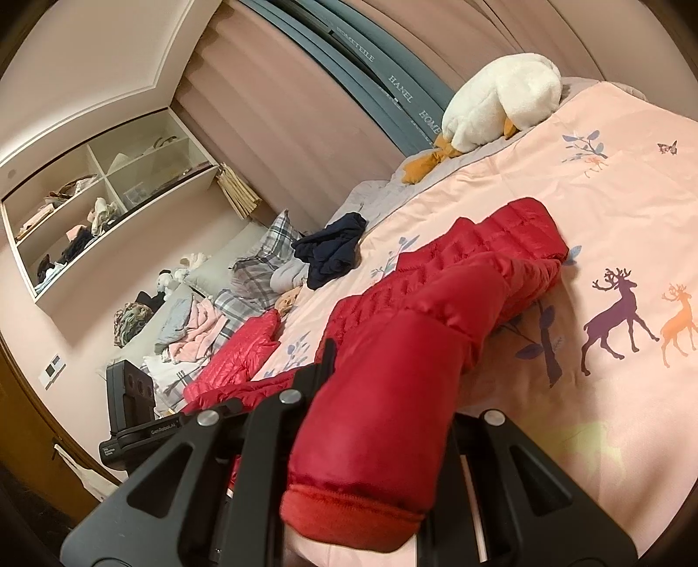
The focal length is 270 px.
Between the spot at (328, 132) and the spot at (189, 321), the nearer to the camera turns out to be the spot at (189, 321).
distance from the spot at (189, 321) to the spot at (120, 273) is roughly 0.78m
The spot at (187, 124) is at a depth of 1.65m.
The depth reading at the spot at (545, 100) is 0.46m.
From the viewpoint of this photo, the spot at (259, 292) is 1.29m away.
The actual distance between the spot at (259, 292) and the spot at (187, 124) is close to 1.66m.
